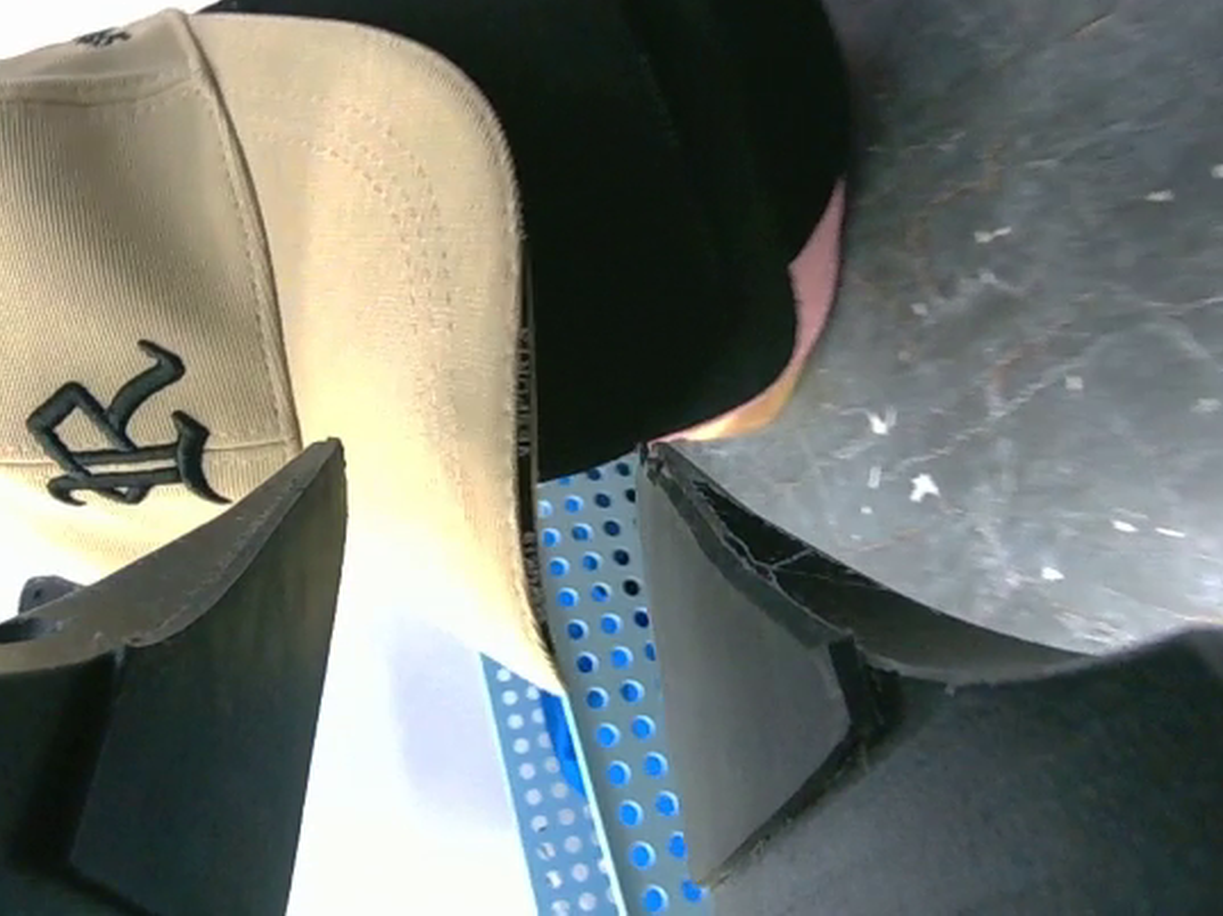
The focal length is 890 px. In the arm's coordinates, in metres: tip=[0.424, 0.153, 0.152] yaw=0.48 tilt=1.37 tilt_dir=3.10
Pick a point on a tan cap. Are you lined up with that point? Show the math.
Tan cap: at (210, 244)
Spot straight below the gripper: (1161, 395)
Offset right in the picture ≈ -0.084 m
Offset up in the picture ≈ 0.022 m
Picture right, in the arm's axes = (cos(yaw), sin(yaw)) = (cos(0.48), sin(0.48)) = (0.887, 0.462)
Picture up, in the arm's axes = (-sin(yaw), cos(yaw)) = (-0.462, 0.887)
Move = offset right × picture right + offset up × picture up = -0.084 × (0.887, 0.462) + 0.022 × (-0.462, 0.887) = (-0.085, -0.019) m
Goal = tip + move = (0.424, 0.153) + (-0.085, -0.019) = (0.339, 0.134) m
Distance to move = √((-0.085)² + (-0.019)²) = 0.087 m
Lined up (within 0.02 m)? 0.087 ≥ 0.02, so no
